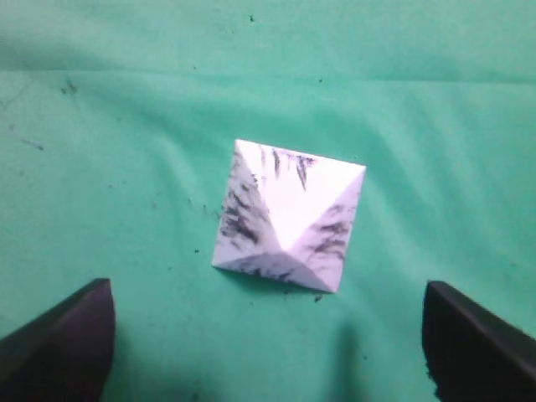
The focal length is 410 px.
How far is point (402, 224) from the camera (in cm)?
18.7
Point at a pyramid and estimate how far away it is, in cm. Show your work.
Position in the image: (289, 219)
Edges: (274, 281), (301, 152)
Apparent size = sqrt((301 - 274)^2 + (281 - 152)^2) = 132 px
Real size: about 6.1 cm
Depth = focal length * real size / apparent size = 410 * 6.1 / 132 = 18.9 cm
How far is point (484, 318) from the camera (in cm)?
9.2
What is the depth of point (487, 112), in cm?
18.0
